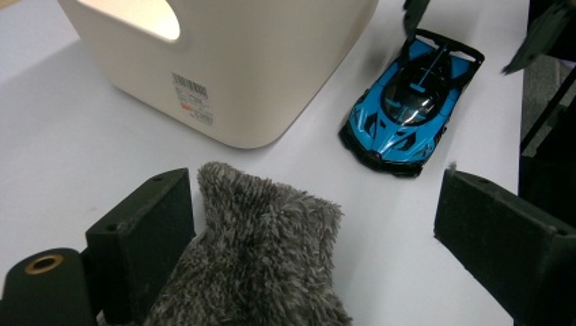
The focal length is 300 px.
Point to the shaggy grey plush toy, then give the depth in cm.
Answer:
(260, 260), 10.7 cm

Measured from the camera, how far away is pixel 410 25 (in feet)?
0.690

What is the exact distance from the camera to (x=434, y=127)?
0.218 metres

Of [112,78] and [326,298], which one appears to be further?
[112,78]

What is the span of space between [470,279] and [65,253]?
0.673 feet

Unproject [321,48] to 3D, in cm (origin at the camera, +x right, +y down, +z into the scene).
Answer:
(2.3, -7.9, 20.1)

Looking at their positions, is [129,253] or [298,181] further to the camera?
[298,181]

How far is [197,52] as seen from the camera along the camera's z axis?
0.147m

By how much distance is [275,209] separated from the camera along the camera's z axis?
0.113 metres

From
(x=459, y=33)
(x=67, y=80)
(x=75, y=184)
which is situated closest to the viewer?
(x=75, y=184)

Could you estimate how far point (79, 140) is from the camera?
0.722 feet

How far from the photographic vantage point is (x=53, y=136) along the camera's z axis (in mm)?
221

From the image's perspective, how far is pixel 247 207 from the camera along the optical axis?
150 mm

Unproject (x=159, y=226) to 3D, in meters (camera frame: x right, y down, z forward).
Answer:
(-0.033, 0.016, 0.076)

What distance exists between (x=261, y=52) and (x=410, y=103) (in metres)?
0.138

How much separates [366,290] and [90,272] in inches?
5.93

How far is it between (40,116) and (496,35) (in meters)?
0.459

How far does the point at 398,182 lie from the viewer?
0.216 metres
